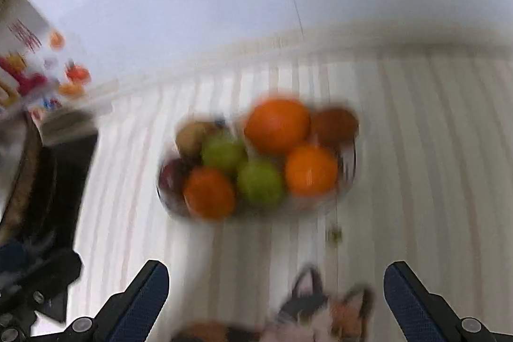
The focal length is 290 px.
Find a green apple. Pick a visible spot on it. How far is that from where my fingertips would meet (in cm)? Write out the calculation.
Where the fingertips would meet: pixel (276, 264), depth ~ 12.9 cm
Green apple: pixel (260, 181), depth ~ 32.5 cm
Ahead = object depth - fingertip depth = 32.5 - 12.9 = 19.6 cm
Right of the fingertips ~ -1.7 cm
Down from the fingertips ~ -3.9 cm
Total distance = sqrt(ahead**2 + right**2 + down**2) = sqrt(19.6**2 + (-1.7)**2 + (-3.9)**2) = 20.1 cm
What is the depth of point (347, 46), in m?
0.419
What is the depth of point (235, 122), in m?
0.414
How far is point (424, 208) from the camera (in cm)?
31.9
